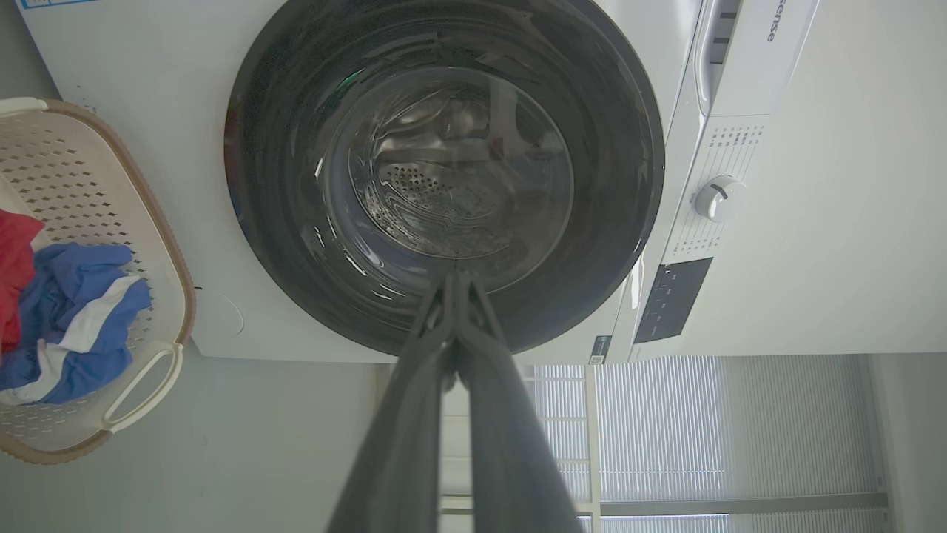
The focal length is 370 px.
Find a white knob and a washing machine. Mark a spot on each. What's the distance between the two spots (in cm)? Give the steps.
White knob: pixel (721, 197), depth ≈ 44.4 cm
Washing machine: pixel (382, 143), depth ≈ 45.6 cm
Gap across the image ≈ 42.7 cm
Depth gap = 45.6 − 44.4 = 1.2 cm
Straight-line distance = √(gap across the image² + depth gap²) = √(42.7² + 1.2²) = 42.7 cm
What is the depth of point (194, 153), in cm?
42.8
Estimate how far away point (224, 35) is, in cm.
36.1
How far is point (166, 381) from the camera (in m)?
0.401
